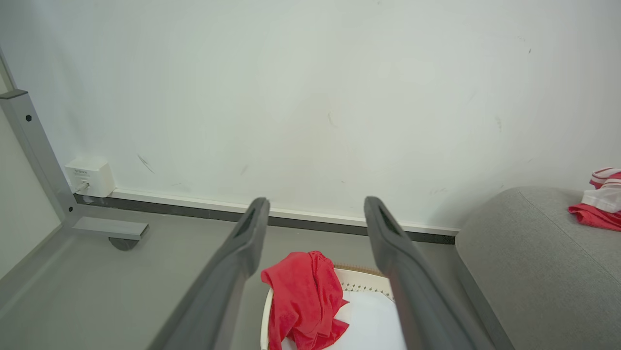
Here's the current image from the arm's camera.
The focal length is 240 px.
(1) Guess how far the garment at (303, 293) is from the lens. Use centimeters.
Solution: 43.1 centimeters
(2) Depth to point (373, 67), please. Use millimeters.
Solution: 523 millimeters
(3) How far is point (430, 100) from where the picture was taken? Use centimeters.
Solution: 56.8 centimeters
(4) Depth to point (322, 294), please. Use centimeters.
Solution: 45.4 centimeters
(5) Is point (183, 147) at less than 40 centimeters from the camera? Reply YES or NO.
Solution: NO
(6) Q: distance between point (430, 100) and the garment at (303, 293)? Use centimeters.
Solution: 52.2 centimeters
